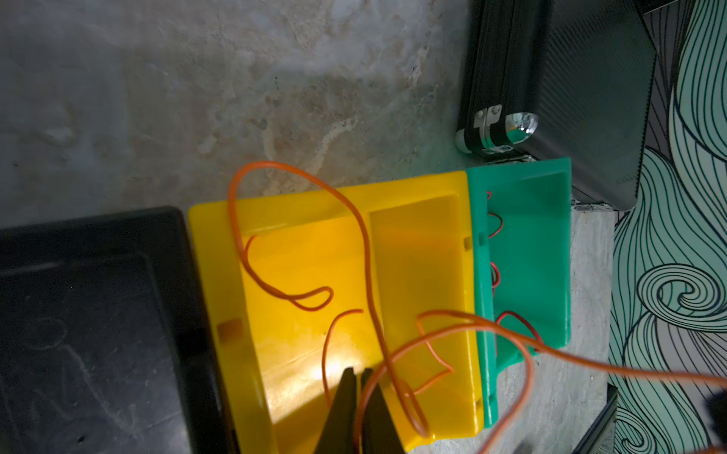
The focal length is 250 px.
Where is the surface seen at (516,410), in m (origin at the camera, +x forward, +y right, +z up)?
(0.318, 0.198, -0.207)

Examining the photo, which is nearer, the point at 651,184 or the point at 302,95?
the point at 302,95

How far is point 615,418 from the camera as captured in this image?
1.906 ft

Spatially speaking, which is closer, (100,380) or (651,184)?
(100,380)

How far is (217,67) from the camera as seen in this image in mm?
135

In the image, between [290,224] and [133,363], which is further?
[133,363]

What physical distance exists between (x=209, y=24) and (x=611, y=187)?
39.2 cm

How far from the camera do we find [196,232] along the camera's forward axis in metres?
0.068

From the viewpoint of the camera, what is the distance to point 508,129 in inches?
7.35

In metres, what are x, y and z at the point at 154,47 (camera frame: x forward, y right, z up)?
(0.121, -0.097, 0.083)

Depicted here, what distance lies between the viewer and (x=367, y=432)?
6.5 cm

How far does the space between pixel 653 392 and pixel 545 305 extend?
0.616 m

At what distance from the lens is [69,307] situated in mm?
109

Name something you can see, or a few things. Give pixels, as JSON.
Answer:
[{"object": "red cable", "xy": [511, 313]}, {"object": "orange cable", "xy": [367, 255]}]

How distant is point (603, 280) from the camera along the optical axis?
0.479 m

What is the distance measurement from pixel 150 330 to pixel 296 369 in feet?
0.273

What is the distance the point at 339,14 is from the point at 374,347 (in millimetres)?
221

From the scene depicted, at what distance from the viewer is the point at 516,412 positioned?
321 millimetres
